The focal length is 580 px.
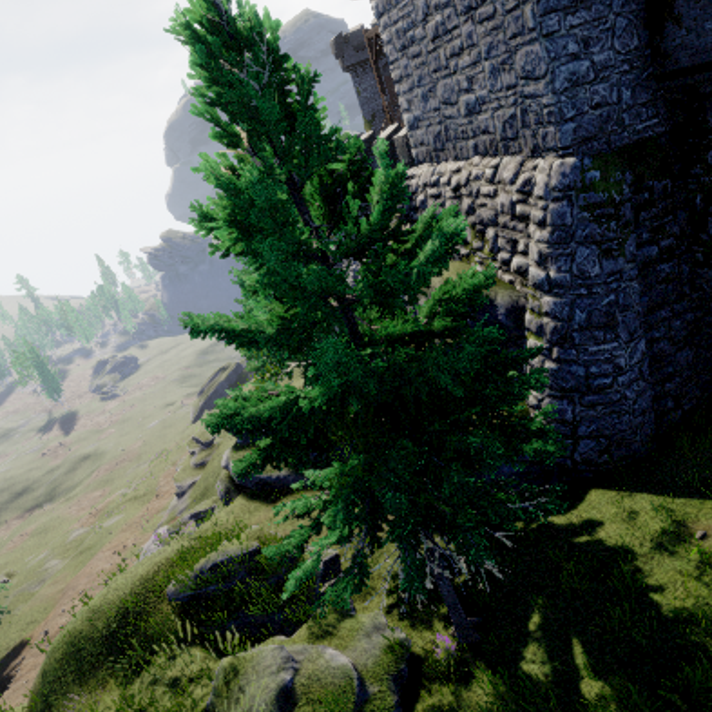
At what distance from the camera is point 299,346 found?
1847cm

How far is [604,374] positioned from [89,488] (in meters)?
75.6

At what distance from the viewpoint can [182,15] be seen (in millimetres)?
7375

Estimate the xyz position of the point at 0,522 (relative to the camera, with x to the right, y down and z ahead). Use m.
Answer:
(-46.41, 22.49, 83.56)

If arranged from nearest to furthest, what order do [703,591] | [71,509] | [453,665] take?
[703,591], [453,665], [71,509]

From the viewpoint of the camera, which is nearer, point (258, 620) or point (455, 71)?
point (258, 620)

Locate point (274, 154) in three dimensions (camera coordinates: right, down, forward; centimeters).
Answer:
(-101, -264, 805)

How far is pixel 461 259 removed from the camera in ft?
64.4

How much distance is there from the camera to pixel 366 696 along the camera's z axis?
11.0 metres

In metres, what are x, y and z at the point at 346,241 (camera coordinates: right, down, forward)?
(-0.07, -1.63, 8.58)

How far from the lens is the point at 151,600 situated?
16.8 meters

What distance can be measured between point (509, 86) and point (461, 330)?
942cm

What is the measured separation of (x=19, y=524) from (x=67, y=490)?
6.75 metres

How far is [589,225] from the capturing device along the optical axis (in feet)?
44.9

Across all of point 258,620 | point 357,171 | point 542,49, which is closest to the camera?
point 357,171

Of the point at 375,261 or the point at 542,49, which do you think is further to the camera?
the point at 542,49

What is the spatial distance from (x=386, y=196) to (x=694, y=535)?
29.1ft

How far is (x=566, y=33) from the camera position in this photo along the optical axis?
523 inches

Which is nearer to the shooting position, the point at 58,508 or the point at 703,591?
the point at 703,591

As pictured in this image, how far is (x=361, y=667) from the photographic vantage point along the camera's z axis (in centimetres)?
1160

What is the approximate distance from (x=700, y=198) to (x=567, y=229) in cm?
424

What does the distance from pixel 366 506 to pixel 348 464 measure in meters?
1.86

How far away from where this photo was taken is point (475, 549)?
8.02 meters
